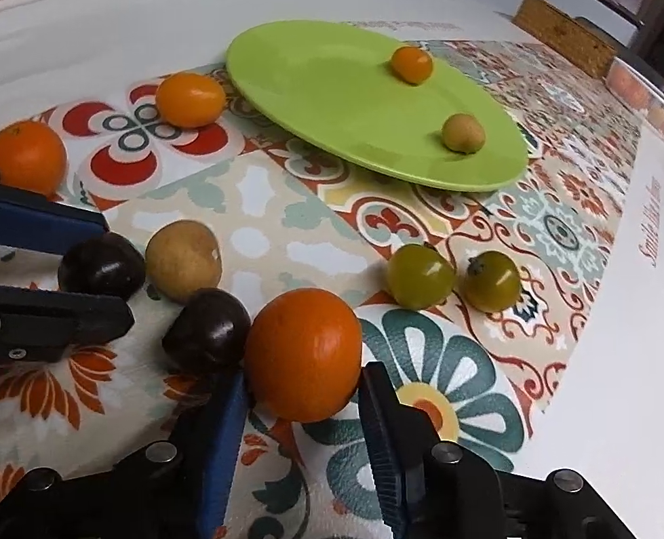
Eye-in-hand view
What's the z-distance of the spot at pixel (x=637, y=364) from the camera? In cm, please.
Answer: 20.3
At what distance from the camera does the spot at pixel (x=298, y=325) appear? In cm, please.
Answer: 11.4
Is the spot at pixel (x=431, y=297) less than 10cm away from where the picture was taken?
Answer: nope
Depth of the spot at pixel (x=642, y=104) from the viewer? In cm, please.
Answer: 66.4
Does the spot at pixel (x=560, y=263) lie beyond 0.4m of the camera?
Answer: nope
